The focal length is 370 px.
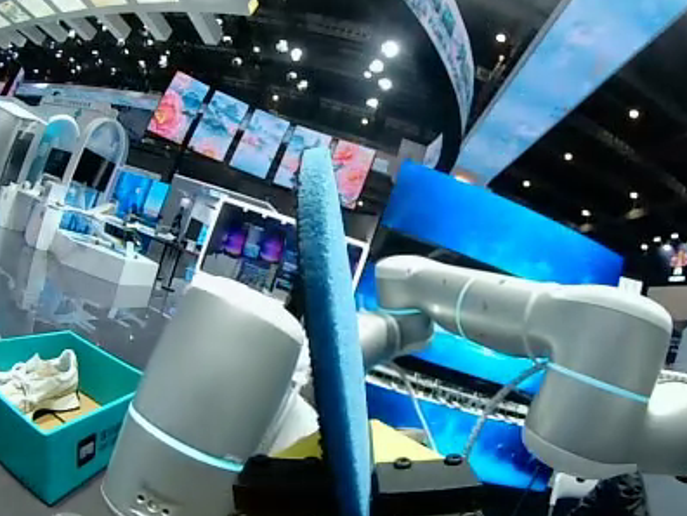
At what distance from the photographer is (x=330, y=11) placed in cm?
425.9

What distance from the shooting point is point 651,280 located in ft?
18.812

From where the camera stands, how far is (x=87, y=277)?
418.1 cm

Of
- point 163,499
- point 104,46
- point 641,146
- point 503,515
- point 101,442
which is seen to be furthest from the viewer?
point 104,46

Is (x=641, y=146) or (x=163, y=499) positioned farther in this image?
(x=641, y=146)

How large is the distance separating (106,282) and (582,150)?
747.3cm

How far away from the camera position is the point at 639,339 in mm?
236

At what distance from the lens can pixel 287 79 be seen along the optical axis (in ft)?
20.583

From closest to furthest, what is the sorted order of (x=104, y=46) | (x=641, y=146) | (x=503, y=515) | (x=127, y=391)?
(x=127, y=391) < (x=503, y=515) < (x=641, y=146) < (x=104, y=46)

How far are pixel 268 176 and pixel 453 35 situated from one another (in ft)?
13.851

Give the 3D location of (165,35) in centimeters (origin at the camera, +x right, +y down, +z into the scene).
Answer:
(-316.4, -391.9, 501.8)

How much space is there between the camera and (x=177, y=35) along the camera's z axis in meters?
5.279

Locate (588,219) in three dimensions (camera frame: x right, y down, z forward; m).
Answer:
(4.966, -0.888, 6.275)

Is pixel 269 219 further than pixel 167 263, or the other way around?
pixel 269 219

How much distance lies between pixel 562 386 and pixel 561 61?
3.949 metres

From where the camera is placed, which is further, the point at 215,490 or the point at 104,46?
the point at 104,46

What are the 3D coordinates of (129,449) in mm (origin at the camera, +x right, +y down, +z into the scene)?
(-141, 117, 182)

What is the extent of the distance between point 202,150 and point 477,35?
202.83 inches

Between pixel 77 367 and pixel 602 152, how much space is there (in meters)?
6.546

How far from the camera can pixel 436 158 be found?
5894 mm

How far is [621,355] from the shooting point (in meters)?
0.242

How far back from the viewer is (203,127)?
21.315 ft

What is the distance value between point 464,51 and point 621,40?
209.0cm
